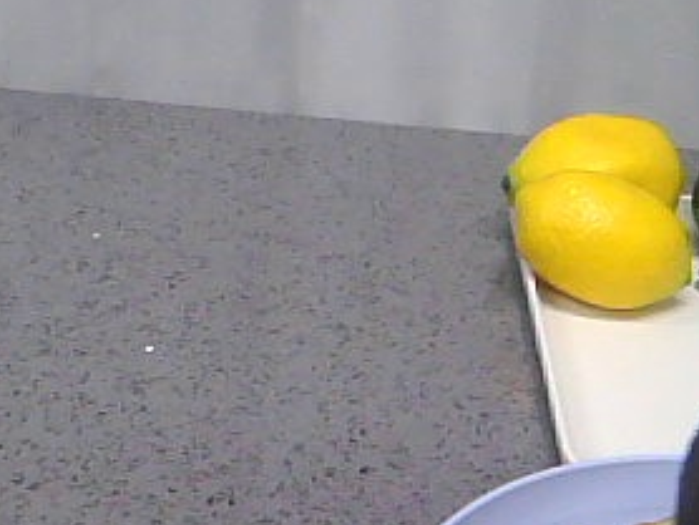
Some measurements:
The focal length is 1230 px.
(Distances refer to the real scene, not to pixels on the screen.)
The spot at pixel <453, 207> and the spot at pixel <111, 159>: distance? A rough figure will do. Approximately 0.19 m.
between the spot at pixel <111, 159> and the spot at pixel <466, 483> which is further from camera The spot at pixel <111, 159>.
Who's closer to the camera, the spot at pixel <393, 335> or the spot at pixel <491, 38>? The spot at pixel <393, 335>.
By how much does the camera's distance to the spot at pixel <31, 36> exceed its distance to the spot at pixel <657, 365>? A rough figure will do. Approximately 0.21 m.
Need depth of the spot at pixel <453, 207> from the camera. A rough figure will do. Approximately 0.64 m.
Q: distance between the spot at pixel <657, 365> and the spot at pixel <466, 483>? A rough figure will do. Approximately 0.12 m.
